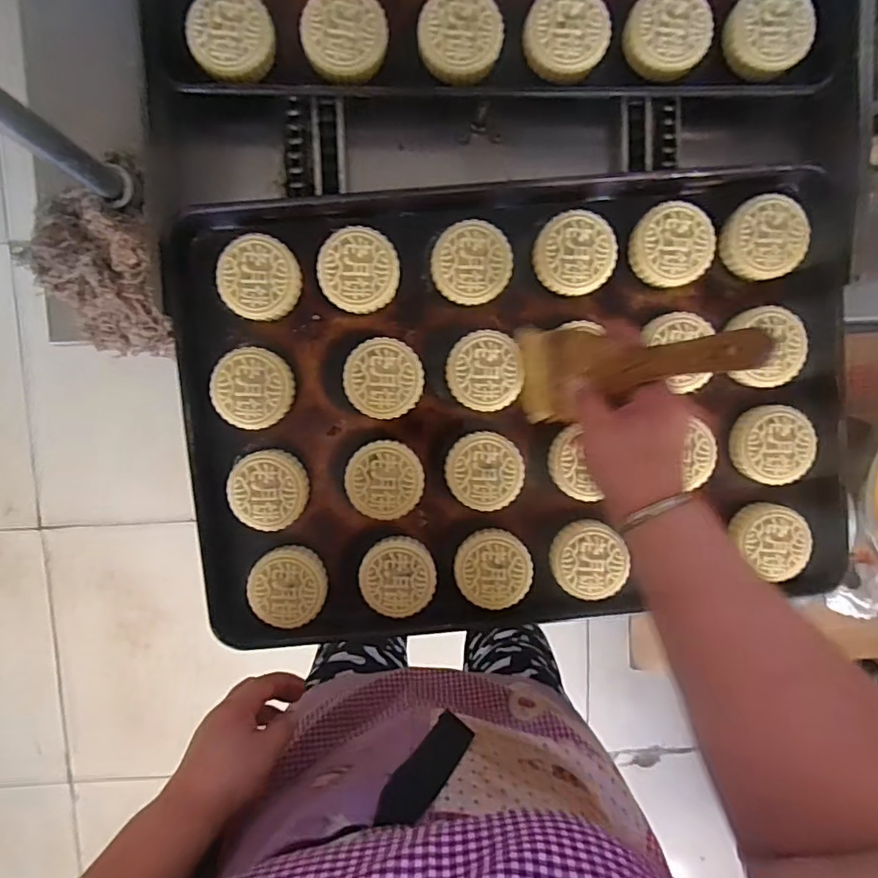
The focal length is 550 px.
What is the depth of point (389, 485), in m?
0.502
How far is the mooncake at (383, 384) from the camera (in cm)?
50.5
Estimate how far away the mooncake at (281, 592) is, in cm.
51.6
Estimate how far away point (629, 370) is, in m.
0.389
